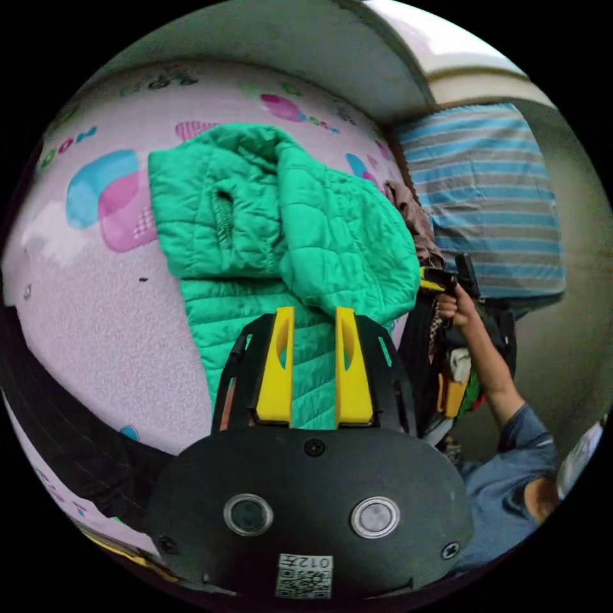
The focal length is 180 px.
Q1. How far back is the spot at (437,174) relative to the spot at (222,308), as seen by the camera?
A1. 39.4 centimeters

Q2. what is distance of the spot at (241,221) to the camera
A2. 15.6 centimeters

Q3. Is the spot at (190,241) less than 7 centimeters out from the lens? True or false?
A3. False

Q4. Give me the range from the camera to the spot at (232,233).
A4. 16.4 centimeters

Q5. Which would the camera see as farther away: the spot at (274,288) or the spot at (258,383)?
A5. The spot at (274,288)

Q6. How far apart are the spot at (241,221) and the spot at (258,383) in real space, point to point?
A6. 15.3 centimeters

